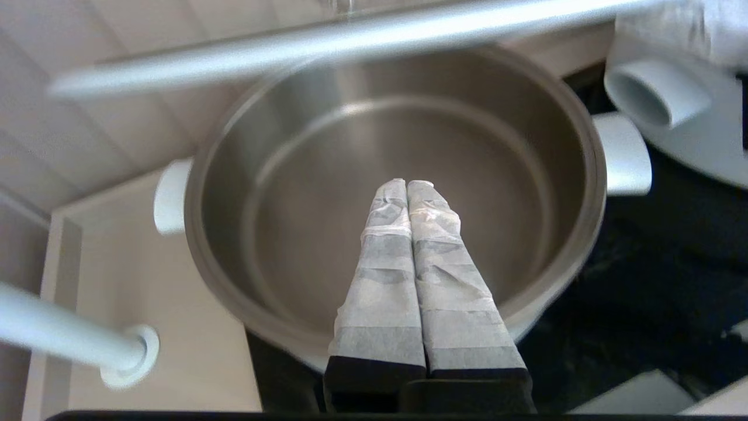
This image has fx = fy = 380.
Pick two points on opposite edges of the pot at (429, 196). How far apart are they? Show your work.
Real size ≈ 36.3 cm
Endpoints: (187, 237), (648, 160)
Size in the image = √((648 − 187)² + (237 − 160)²) = 467 px
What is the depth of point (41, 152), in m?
0.42
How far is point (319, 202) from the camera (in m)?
0.41
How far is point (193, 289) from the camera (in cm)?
38.8
